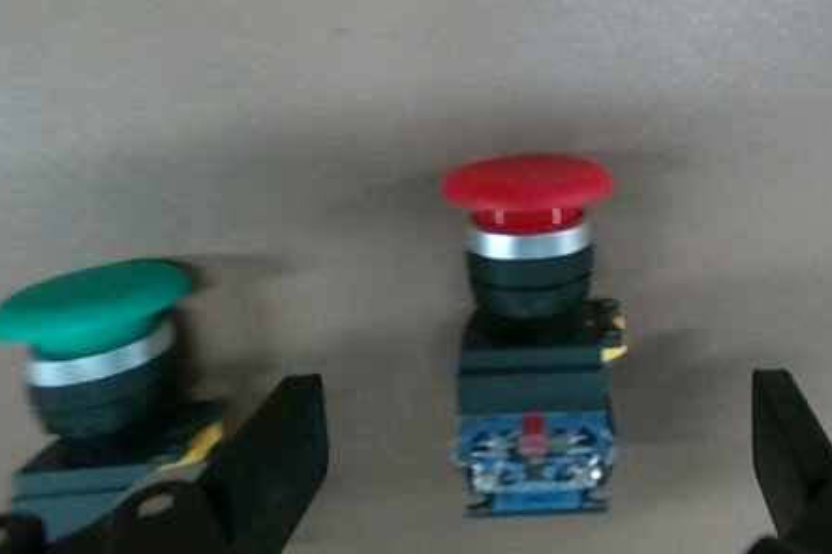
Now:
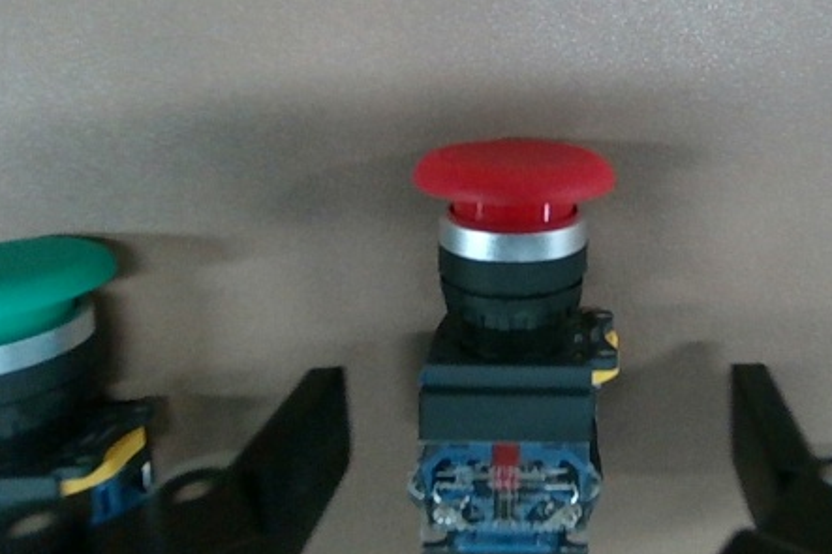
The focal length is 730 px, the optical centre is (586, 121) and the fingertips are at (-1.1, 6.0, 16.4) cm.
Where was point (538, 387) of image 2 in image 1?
[557, 365]
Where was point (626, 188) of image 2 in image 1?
[624, 192]
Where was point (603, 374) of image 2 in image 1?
[613, 351]
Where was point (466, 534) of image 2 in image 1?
[503, 495]
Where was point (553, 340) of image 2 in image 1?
[567, 325]
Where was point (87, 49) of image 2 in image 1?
[152, 98]
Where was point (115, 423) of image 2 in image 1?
[195, 419]
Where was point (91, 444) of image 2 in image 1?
[177, 436]
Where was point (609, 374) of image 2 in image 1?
[618, 351]
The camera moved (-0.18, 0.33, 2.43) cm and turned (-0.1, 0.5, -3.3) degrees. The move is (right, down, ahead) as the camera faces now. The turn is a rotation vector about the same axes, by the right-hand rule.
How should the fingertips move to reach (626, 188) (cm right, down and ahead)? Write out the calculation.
Same point in image 1: (624, 192)
Lens distortion: small
Corrected for the turn = (624, 192) rotated by (0.1, -0.5, 3.3) degrees = (614, 193)
Disparity in x = 614 - 626 = -12 px
Pixels from centre = 614 - 586 = 28 px
Depth = (focal length * move right - pixels from centre * move ahead) / disparity = (730 * (-0.18) - 28 * 2.43) / (-12) = (-131.4 - 68.04) / (-12) = -199.44 / (-12) = 16.6 cm
Right of the camera = (x - centre x) * depth / focal length = (626 - 586) * 16.6 / 730 = 0.9 cm
Down from the camera = (y - centre y) * depth / focal length = (188 - 121) * 16.6 / 730 = 1.5 cm
Offset = (right, down, depth) - fingertips = (0.9, 1.5, 16.6) - (-1.1, 6.0, 16.4) = (2.0, -4.5, 0.2) cm
Is that point where the fingertips would close? no
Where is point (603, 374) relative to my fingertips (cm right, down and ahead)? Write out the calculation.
Same point in image 1: (613, 351)
Lens distortion: small
Corrected for the turn = (613, 351) rotated by (0.1, -0.5, 3.3) degrees = (593, 351)
Disparity in y = 351 - 374 = -23 px
Pixels from centre = 351 - 121 = 230 px
Depth = (focal length * move down - pixels from centre * move ahead) / disparity = (730 * 0.33 - 230 * 2.43) / (-23) = (240.9 - 558.9) / (-23) = -318 / (-23) = 13.8 cm
Right of the camera = (x - centre x) * depth / focal length = (603 - 586) * 13.8 / 730 = 0.3 cm
Down from the camera = (y - centre y) * depth / focal length = (374 - 121) * 13.8 / 730 = 4.8 cm
Offset = (right, down, depth) - fingertips = (0.3, 4.8, 13.8) - (-1.1, 6.0, 16.4) = (1.4, -1.2, -2.6) cm
Is that point where the fingertips would close? maybe
